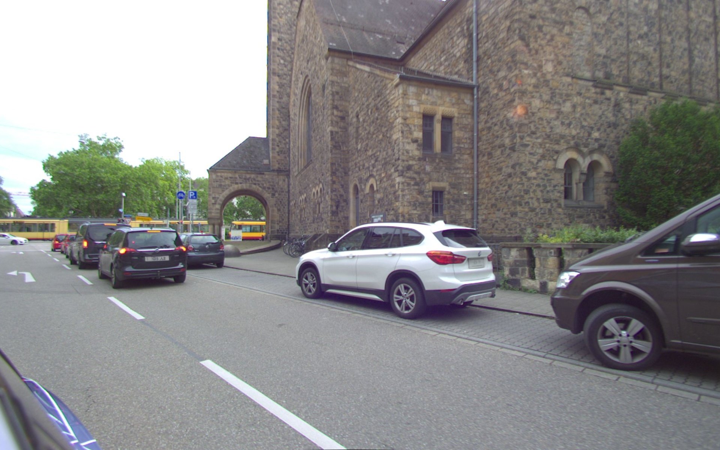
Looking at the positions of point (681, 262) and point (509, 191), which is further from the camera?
point (509, 191)

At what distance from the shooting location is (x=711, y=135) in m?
11.0

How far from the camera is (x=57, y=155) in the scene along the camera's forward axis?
75.2 m

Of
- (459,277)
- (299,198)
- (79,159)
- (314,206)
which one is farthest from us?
(79,159)

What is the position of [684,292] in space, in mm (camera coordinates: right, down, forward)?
(3069, 623, 3476)

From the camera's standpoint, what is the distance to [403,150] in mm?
13576

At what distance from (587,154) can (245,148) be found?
30.1m

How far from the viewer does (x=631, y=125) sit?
1381cm

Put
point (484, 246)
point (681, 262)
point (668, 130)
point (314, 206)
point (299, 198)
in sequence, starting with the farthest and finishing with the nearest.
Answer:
point (299, 198), point (314, 206), point (668, 130), point (484, 246), point (681, 262)

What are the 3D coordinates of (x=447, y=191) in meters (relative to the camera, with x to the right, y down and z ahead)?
(3.52, -1.17, 14.14)

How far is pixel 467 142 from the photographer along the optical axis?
14.4 metres

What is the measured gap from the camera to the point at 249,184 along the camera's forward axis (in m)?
33.9

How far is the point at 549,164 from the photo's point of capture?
41.4ft

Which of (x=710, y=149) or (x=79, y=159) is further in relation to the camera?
(x=79, y=159)

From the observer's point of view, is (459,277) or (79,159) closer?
(459,277)

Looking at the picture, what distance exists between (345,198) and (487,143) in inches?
322

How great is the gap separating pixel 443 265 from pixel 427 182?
853cm

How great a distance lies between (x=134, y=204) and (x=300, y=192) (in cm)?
6230

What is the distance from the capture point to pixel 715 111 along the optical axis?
476 inches

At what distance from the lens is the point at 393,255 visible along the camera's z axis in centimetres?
629

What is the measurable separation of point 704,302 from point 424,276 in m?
3.19

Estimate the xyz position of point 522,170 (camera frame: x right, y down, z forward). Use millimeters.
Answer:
(5509, -1693, 12294)

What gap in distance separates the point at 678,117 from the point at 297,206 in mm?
23645
